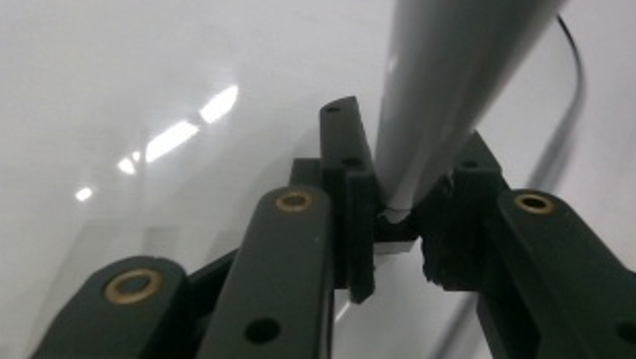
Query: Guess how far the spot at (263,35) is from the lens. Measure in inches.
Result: 11 in
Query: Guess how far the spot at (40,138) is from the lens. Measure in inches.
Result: 9 in
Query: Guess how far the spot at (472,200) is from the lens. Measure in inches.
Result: 3 in
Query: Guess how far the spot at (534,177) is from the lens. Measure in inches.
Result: 8 in
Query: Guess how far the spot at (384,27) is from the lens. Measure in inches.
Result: 12 in
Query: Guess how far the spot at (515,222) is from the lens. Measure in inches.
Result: 3 in
